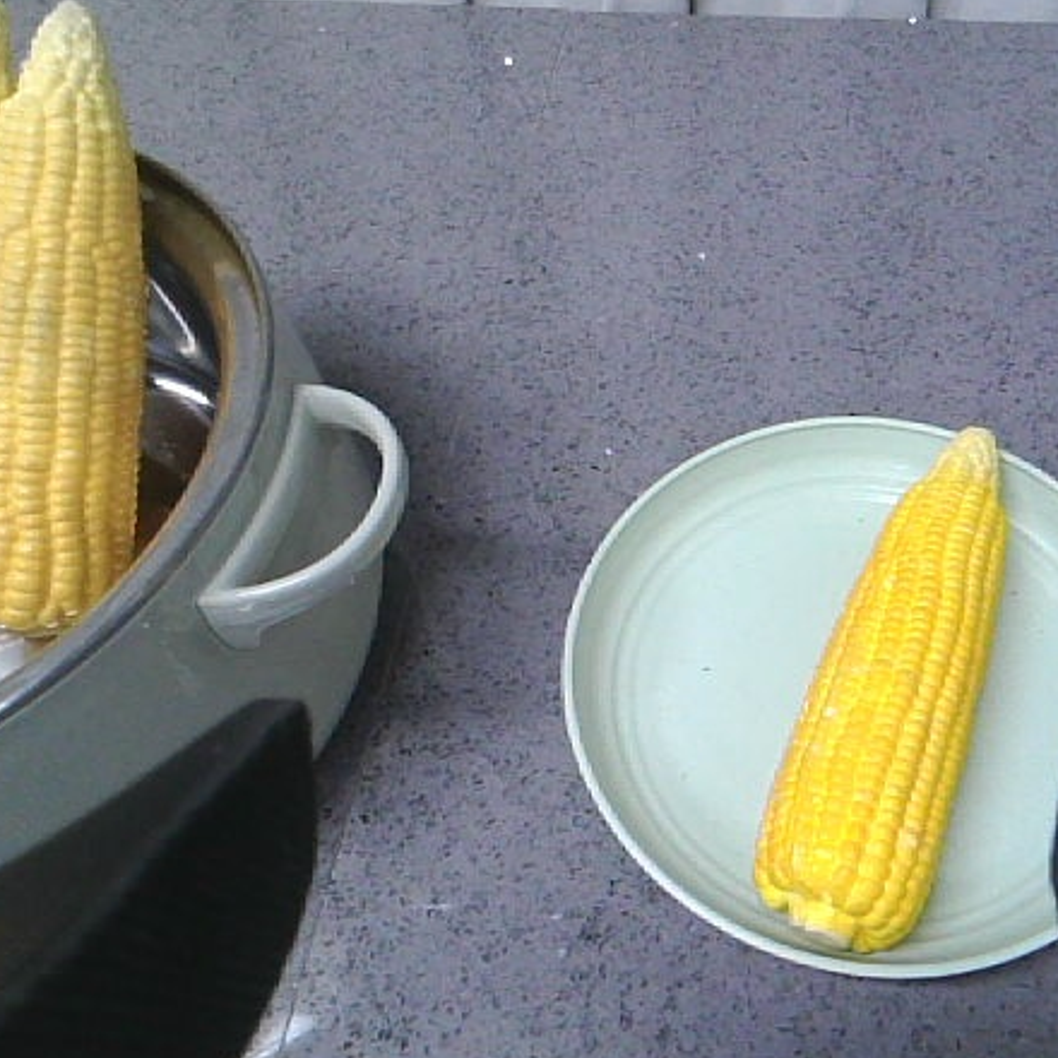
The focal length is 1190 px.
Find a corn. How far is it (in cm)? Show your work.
Location: (850, 845)
Edge pixels: (821, 665), (974, 704)
Apparent size = sqrt((974 - 821)^2 + (704 - 665)^2) = 158 px
Actual size ≈ 4.6 cm
Distance = focal length * actual size / apparent size = 1190 * 4.6 / 158 = 34.6 cm
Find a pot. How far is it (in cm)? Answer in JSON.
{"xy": [246, 602], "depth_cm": 28.7}
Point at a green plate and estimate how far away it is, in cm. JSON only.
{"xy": [710, 592], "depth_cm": 41.6}
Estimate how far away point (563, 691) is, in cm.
38.8
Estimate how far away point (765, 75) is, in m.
0.616
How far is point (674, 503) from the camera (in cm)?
42.6
